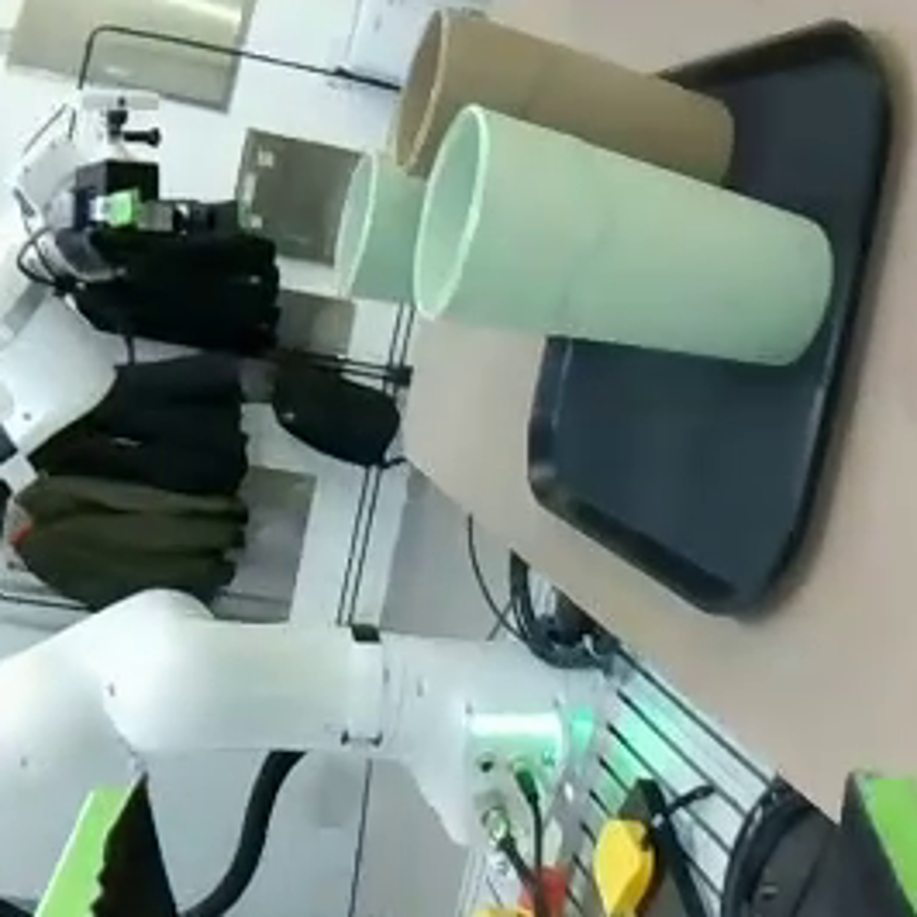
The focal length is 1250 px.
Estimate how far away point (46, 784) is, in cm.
91.1
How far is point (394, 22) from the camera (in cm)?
446.7
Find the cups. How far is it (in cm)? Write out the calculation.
Pixel: (615, 270)
Endpoints: (608, 344), (641, 164)
Span in the image = √((641 - 608)² + (344 - 164)²) = 183 px
Real span ≈ 7.3 cm
Distance from the camera = focal length × real span / span in the image = 1250 × 7.3 / 183 = 49.9 cm
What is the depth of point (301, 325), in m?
4.518
